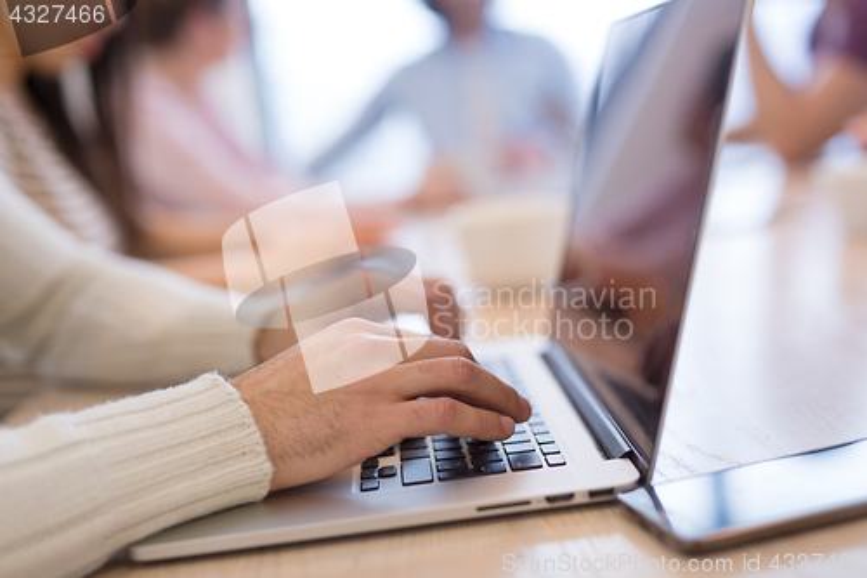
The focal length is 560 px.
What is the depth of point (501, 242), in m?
0.746
